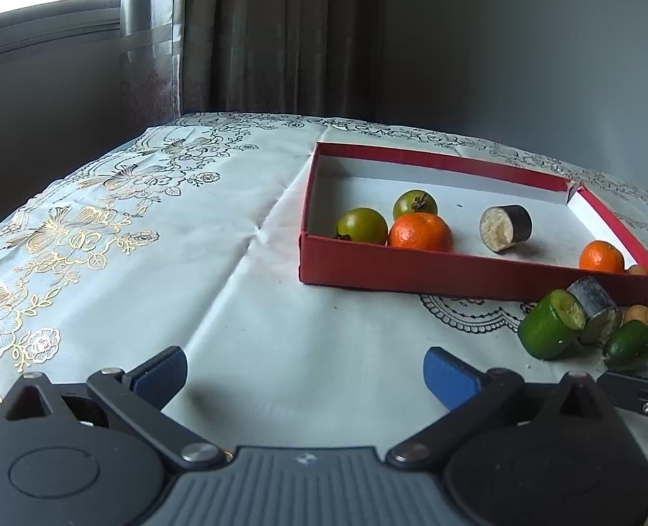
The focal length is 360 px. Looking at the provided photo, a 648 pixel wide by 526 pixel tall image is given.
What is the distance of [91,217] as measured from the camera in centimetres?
26.8

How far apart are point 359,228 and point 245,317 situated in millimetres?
88

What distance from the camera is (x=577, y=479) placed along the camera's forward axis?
4.4cm

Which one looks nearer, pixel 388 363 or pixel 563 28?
pixel 388 363

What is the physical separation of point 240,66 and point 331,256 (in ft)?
2.078

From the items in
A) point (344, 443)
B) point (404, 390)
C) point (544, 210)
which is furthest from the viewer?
point (544, 210)

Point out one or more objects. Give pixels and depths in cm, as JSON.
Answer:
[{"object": "red tray", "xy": [413, 278], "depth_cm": 20.8}, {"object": "pale floral cloth", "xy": [123, 256], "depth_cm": 22.6}]

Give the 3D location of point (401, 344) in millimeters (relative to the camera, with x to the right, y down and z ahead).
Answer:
(41, 43, 183)

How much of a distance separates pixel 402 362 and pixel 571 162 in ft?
3.801

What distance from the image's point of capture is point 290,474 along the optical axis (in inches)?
2.18

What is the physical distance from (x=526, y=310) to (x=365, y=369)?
125mm

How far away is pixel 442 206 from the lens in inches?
12.55

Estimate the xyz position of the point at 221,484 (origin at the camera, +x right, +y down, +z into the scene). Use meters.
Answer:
(-0.017, 0.038, 0.051)

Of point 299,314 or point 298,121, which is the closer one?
point 299,314

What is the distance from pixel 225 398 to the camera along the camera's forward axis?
0.146 m

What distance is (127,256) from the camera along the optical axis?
226 millimetres

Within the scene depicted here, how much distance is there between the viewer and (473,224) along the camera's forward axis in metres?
0.297

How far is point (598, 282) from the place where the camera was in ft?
0.646
